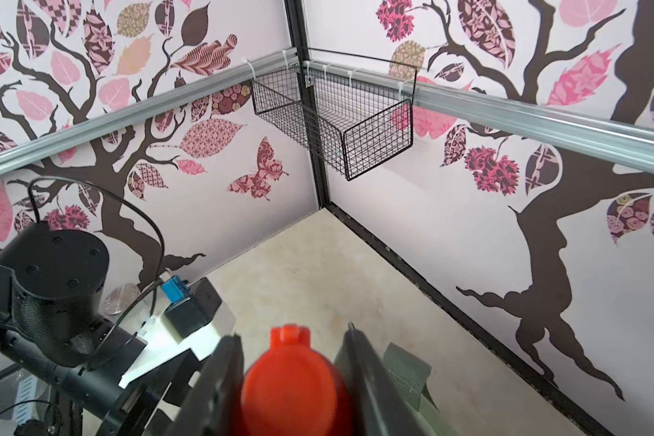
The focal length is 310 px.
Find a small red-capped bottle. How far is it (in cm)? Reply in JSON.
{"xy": [294, 415], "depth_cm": 6.7}
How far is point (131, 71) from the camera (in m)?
0.633
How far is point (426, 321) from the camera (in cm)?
63.4
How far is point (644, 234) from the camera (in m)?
0.360
